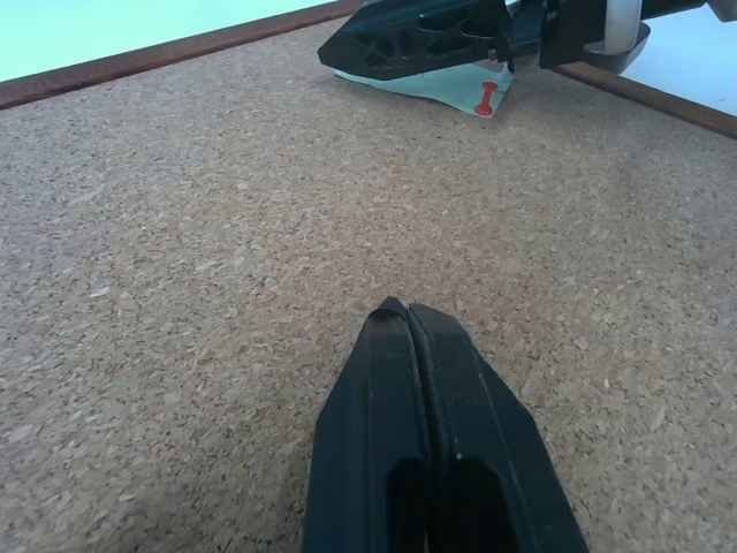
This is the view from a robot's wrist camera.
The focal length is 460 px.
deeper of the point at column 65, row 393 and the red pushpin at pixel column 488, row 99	The red pushpin at pixel column 488, row 99.
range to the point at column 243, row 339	106 millimeters.
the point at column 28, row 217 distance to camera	128 millimeters.
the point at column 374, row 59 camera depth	186 millimeters.
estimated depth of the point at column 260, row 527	80 millimeters.
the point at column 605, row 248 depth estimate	139 millimeters.
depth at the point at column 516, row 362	108 millimeters.
